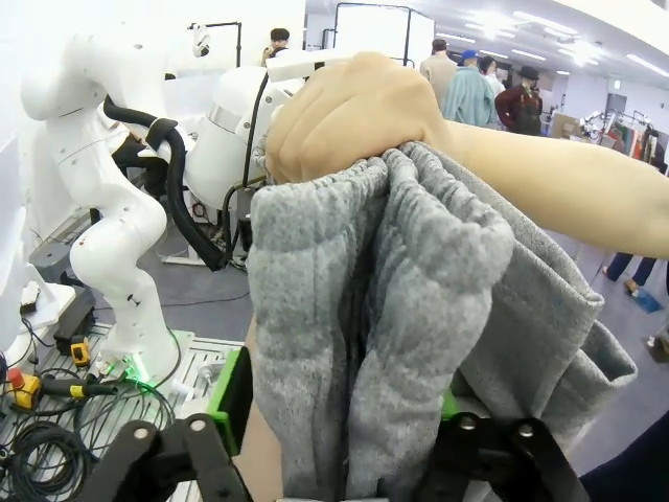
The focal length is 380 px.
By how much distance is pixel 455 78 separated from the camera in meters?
3.313

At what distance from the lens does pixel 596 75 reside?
4.873 meters

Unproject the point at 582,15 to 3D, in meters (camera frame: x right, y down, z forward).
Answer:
(3.123, -3.101, 3.280)

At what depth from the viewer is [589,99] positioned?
5.072 meters

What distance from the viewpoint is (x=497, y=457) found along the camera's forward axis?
0.286ft

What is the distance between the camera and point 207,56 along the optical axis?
85.17 inches

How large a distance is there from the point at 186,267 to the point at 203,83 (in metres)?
1.354

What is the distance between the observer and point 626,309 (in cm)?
241.8

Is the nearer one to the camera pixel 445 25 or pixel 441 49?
pixel 441 49

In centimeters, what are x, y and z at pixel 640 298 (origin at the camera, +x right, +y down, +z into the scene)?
(264.0, 32.3, 250.4)

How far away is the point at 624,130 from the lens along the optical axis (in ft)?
11.268

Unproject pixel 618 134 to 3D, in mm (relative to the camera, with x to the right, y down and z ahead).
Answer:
(3441, -1540, 3494)

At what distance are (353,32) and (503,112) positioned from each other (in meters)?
1.876

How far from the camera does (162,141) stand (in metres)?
0.438

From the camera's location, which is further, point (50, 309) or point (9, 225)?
point (50, 309)

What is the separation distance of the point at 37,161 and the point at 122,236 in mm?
2995

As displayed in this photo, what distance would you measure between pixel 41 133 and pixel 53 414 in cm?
305.6

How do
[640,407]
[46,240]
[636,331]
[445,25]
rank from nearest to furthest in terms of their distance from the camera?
[640,407], [636,331], [46,240], [445,25]

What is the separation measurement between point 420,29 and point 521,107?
152.6 centimetres

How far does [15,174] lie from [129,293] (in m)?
0.629

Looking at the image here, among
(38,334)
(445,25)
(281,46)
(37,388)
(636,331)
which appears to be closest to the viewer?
(37,388)

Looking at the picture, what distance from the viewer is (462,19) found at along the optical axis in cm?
485.2
